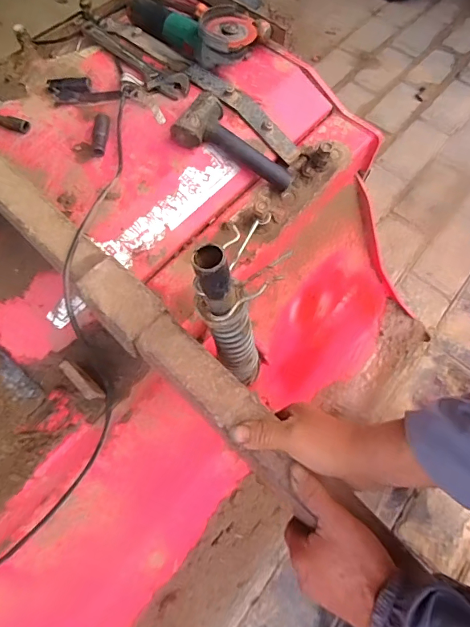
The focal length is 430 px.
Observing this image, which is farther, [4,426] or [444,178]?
[444,178]

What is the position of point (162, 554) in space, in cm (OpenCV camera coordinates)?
(-13.8, 44.5, 91.6)

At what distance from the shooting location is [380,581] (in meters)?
0.40

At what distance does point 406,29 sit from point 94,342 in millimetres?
2220

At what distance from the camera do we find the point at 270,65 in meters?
0.80

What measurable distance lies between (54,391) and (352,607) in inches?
16.47

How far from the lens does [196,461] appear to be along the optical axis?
887 millimetres

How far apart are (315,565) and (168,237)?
463 mm

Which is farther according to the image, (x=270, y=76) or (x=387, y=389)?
(x=387, y=389)

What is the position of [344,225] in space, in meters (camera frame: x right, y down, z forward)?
(0.252, -0.207, 0.964)

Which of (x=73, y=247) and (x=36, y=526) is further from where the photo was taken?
(x=36, y=526)

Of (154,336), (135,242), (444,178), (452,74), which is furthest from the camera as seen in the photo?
(452,74)

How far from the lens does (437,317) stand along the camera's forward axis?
1279mm

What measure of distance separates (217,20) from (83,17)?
0.39m

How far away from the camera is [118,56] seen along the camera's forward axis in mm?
775

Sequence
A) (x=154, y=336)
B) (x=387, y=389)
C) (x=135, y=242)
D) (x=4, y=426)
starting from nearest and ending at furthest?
1. (x=154, y=336)
2. (x=4, y=426)
3. (x=135, y=242)
4. (x=387, y=389)

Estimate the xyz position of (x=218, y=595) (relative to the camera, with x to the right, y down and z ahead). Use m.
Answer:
(-0.031, 0.544, 0.967)

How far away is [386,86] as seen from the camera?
1.72m

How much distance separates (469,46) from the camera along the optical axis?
1898mm

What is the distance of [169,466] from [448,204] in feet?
4.04

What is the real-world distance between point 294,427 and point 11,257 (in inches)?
18.09

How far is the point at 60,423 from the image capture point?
60.6cm

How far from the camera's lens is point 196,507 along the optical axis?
940mm
